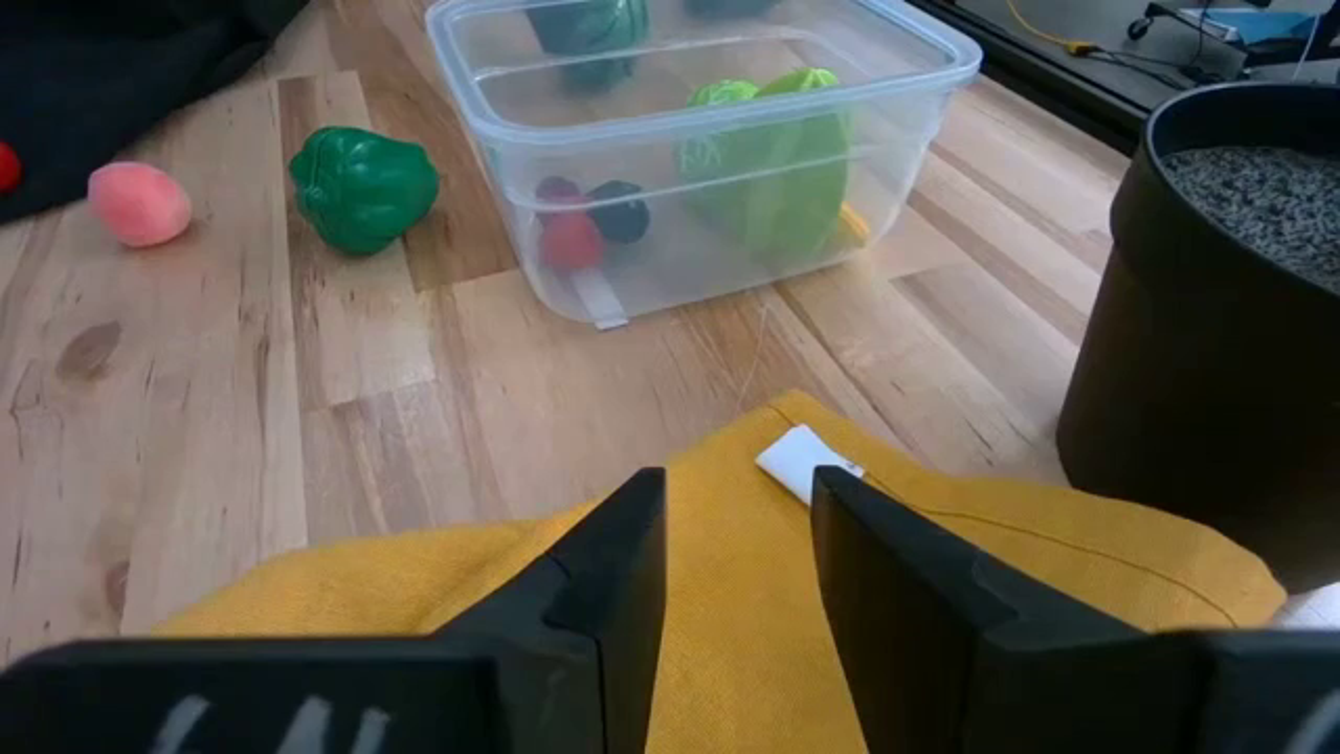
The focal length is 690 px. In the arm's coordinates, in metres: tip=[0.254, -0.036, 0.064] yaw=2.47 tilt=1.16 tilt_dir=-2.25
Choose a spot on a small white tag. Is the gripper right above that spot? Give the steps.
Small white tag: pixel (798, 453)
Where the gripper would land: (720, 687)
Offset right in the image ≈ 0.024 m
Offset up in the image ≈ 0.060 m
Image right, in the arm's axes = (cos(yaw), sin(yaw)) = (cos(2.47), sin(2.47)) = (-0.783, 0.622)
Image up, in the arm's axes = (-sin(yaw), cos(yaw)) = (-0.622, -0.783)
Move = offset right × image right + offset up × image up = 0.024 × (-0.783, 0.622) + 0.060 × (-0.622, -0.783) = (-0.056, -0.032) m
Target = tip + move = (0.254, -0.036) + (-0.056, -0.032) = (0.198, -0.068) m
Distance to move = √((-0.056)² + (-0.032)²) = 0.064 m
Lined up (within 0.02 m)? 0.064 ≥ 0.02, so no
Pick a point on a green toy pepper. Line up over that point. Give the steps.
Green toy pepper: pixel (365, 174)
Where the gripper would land: (720, 687)
Offset right in the image ≈ -0.128 m
Offset up in the image ≈ 0.170 m
Image right, in the arm's axes = (cos(yaw), sin(yaw)) = (cos(2.47), sin(2.47)) = (-0.783, 0.622)
Image up, in the arm's axes = (-sin(yaw), cos(yaw)) = (-0.622, -0.783)
Move = offset right × image right + offset up × image up = -0.128 × (-0.783, 0.622) + 0.170 × (-0.622, -0.783) = (-0.006, -0.213) m
Target = tip + move = (0.254, -0.036) + (-0.006, -0.213) = (0.248, -0.249) m
Distance to move = √((-0.006)² + (-0.213)²) = 0.213 m
Lined up already (within 0.02 m)? 0.213 ≥ 0.02, so no
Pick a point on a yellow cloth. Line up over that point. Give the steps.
Yellow cloth: pixel (750, 688)
Where the gripper would land: (720, 687)
Offset right in the image ≈ 0.007 m
Offset up in the image ≈ 0.001 m
Image right, in the arm's axes = (cos(yaw), sin(yaw)) = (cos(2.47), sin(2.47)) = (-0.783, 0.622)
Image up, in the arm's axes = (-sin(yaw), cos(yaw)) = (-0.622, -0.783)
Move = offset right × image right + offset up × image up = 0.007 × (-0.783, 0.622) + 0.001 × (-0.622, -0.783) = (-0.006, 0.004) m
Target = tip + move = (0.254, -0.036) + (-0.006, 0.004) = (0.248, -0.032) m
Distance to move = √((-0.006)² + 0.004²) = 0.007 m
Lined up already (within 0.02 m)? 0.007 < 0.02, so yes
